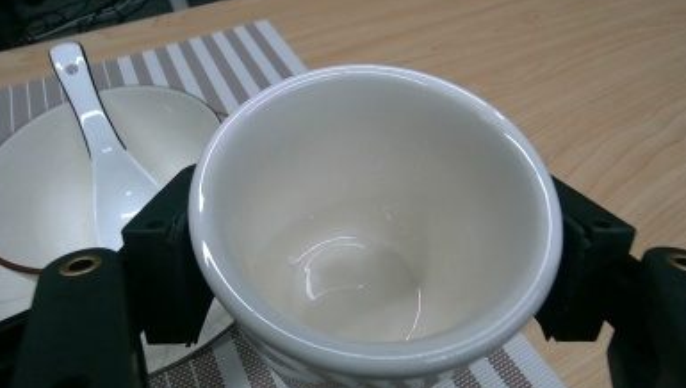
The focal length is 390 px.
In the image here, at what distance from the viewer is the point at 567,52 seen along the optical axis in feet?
1.242

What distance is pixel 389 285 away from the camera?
116 mm

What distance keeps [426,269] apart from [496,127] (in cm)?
4.5

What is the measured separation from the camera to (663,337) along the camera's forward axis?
60 mm

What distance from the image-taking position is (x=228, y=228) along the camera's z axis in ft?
0.275

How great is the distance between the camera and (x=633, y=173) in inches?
11.20

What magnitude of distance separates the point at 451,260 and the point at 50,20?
212.6cm

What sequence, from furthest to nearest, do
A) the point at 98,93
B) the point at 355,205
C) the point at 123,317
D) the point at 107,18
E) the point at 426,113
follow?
the point at 107,18
the point at 98,93
the point at 355,205
the point at 426,113
the point at 123,317

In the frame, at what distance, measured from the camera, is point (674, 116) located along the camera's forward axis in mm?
325

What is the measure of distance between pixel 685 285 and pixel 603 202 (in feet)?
0.774

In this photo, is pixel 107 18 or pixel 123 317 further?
pixel 107 18

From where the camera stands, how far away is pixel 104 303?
60 mm

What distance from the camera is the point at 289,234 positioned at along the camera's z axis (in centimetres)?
11.4

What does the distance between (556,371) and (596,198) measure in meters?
0.130

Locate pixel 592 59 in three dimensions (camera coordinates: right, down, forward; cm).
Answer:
(23.7, -12.8, 37.1)

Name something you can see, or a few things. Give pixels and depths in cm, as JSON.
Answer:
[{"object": "bowl", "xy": [38, 185], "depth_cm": 19.3}, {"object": "white cup", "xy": [376, 225], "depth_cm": 12.2}]

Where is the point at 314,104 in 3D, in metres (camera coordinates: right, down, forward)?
(-0.007, -0.022, 0.096)

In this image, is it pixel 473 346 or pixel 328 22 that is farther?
pixel 328 22
